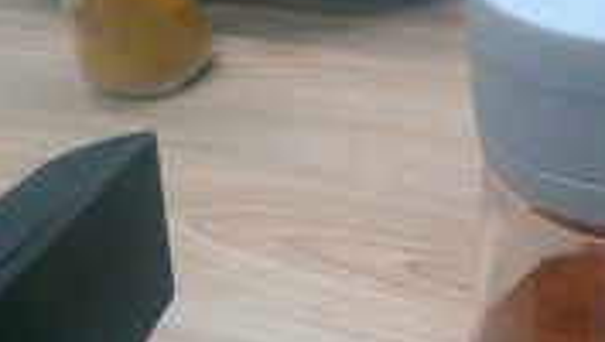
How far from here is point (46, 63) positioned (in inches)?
19.70

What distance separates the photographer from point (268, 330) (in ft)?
0.94

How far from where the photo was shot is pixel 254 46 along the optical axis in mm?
479

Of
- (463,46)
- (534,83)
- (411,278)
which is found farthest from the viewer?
(463,46)

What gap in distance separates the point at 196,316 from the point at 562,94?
0.661 ft

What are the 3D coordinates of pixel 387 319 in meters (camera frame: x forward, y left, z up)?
(0.280, -0.033, -0.055)

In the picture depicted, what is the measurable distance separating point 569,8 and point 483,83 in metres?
0.03

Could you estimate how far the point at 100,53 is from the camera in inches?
16.85

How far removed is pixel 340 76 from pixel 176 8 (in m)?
0.10

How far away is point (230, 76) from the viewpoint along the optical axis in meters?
0.45

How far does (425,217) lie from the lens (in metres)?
0.32

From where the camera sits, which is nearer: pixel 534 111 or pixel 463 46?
pixel 534 111

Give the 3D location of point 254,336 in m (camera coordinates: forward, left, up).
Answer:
(0.283, 0.016, -0.060)

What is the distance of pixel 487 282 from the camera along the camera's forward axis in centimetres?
18.0

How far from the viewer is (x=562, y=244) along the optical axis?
0.492 feet

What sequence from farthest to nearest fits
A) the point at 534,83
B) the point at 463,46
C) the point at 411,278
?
the point at 463,46 → the point at 411,278 → the point at 534,83

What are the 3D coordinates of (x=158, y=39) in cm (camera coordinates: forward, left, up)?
(42.5, 7.6, 7.3)

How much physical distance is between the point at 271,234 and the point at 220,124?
99 mm

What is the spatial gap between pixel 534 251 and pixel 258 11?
395mm

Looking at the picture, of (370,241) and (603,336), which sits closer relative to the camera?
(603,336)

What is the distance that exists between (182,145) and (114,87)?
0.07 m

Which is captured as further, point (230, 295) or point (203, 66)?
point (203, 66)

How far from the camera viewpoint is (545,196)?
14.3 cm
